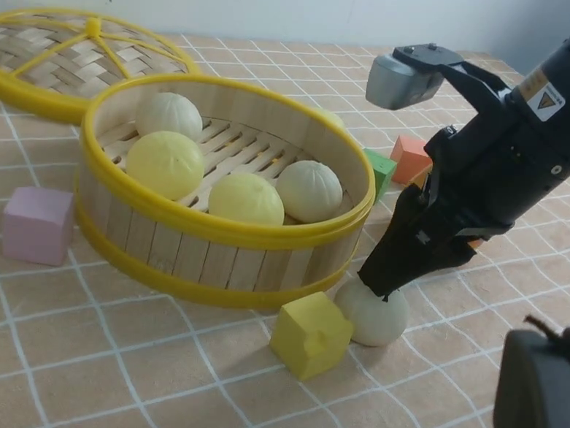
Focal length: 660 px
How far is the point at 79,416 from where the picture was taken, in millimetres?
About 339 mm.
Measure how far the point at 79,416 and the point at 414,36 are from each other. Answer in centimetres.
About 84.5 cm.
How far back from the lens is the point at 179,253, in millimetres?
About 418 mm.
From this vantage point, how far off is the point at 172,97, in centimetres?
About 52.5 cm.
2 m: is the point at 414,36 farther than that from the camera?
No.
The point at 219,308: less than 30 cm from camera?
No.
